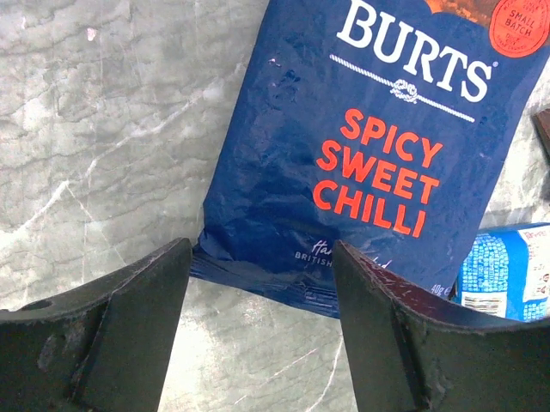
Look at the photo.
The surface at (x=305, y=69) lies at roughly 0.14 m from the camera.
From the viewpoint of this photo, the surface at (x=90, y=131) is 0.14 m away.
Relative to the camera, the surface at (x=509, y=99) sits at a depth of 0.16 m.
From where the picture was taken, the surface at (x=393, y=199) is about 0.15 m away.
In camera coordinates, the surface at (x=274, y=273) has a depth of 0.15 m.
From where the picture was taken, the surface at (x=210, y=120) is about 0.15 m away.
